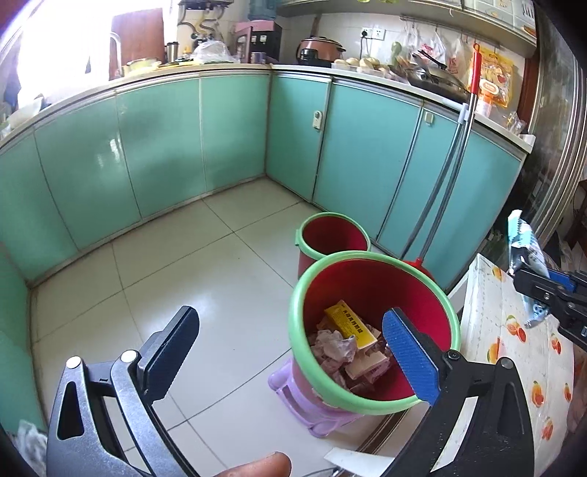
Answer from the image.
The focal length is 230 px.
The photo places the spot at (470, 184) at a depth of 59.7 centimetres.
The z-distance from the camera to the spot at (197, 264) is 90.7 centimetres.
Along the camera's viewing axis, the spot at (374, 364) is 32.3 centimetres out.
